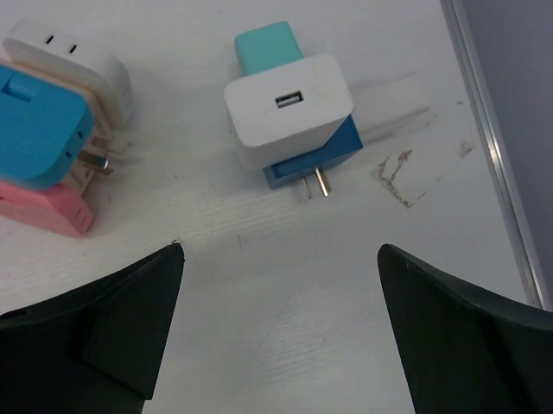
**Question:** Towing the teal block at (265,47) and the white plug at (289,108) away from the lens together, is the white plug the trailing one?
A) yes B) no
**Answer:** A)

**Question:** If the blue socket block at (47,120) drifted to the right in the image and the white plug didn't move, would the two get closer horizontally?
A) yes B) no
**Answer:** A)

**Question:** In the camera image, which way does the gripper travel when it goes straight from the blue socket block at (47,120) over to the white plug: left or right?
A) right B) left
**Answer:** A)

